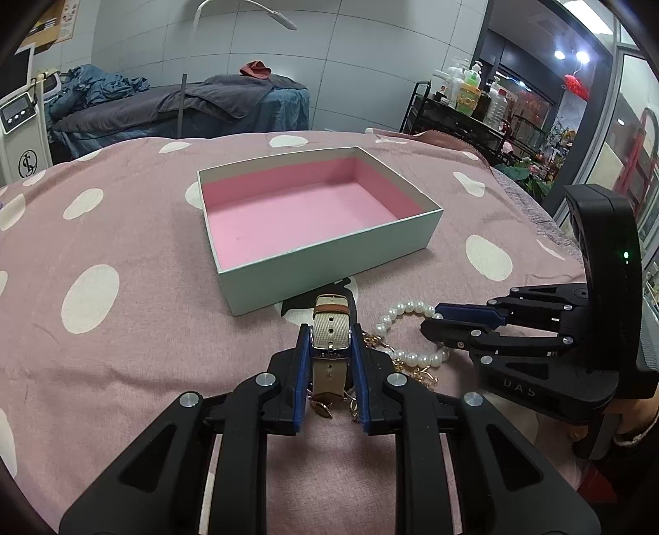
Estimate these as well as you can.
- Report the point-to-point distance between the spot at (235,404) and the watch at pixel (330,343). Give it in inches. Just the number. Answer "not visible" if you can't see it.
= 2.1
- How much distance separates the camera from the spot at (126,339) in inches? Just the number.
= 5.0
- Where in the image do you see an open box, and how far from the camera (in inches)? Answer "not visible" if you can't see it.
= (329,263), 7.2 in
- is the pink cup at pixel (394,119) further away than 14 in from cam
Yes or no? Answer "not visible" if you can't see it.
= not visible
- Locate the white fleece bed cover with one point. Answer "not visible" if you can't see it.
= not visible
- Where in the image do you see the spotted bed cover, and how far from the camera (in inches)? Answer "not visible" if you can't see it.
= (123,350), 4.8 in
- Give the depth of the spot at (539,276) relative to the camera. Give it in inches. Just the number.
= 9.3
